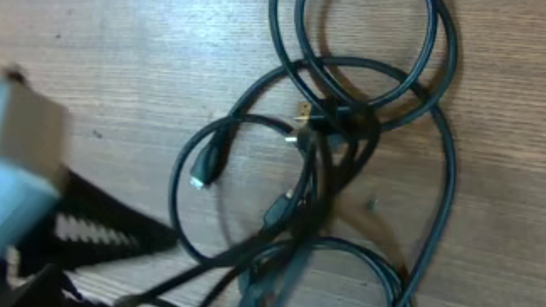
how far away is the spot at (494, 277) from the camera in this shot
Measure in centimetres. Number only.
30.0
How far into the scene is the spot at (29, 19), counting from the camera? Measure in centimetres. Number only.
45.5
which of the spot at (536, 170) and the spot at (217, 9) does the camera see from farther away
spot at (217, 9)
